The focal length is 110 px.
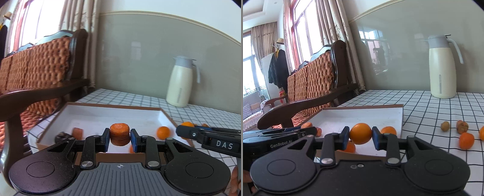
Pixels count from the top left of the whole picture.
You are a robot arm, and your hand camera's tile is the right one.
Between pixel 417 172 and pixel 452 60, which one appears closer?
pixel 417 172

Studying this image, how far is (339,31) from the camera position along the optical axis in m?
0.721

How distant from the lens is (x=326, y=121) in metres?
0.444

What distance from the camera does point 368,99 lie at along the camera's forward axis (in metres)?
0.604

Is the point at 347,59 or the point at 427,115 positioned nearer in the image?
the point at 427,115

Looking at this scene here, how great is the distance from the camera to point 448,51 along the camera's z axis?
320 mm

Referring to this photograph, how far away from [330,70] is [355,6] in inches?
22.06

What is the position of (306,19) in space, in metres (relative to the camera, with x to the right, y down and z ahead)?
(-0.850, -1.279, 1.213)

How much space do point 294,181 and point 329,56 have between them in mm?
817

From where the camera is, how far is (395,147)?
72mm

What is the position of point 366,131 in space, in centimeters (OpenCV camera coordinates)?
(0.6, 3.3, 12.8)

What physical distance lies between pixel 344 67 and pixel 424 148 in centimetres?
77.4

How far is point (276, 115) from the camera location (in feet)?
1.325

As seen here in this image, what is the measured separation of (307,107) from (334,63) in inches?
14.34

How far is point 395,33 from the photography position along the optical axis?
54.8cm

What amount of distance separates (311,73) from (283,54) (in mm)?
1637

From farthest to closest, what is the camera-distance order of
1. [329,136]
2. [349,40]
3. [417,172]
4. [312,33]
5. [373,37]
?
[312,33]
[349,40]
[373,37]
[329,136]
[417,172]

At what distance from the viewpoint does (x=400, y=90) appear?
67.1cm

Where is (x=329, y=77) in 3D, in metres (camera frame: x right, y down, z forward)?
(-0.222, -0.174, 0.747)

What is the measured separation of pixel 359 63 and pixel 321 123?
54.8 centimetres

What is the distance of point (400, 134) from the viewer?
213 millimetres

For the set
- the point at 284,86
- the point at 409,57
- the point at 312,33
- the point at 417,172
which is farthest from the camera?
the point at 284,86

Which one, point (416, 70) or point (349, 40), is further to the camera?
point (349, 40)
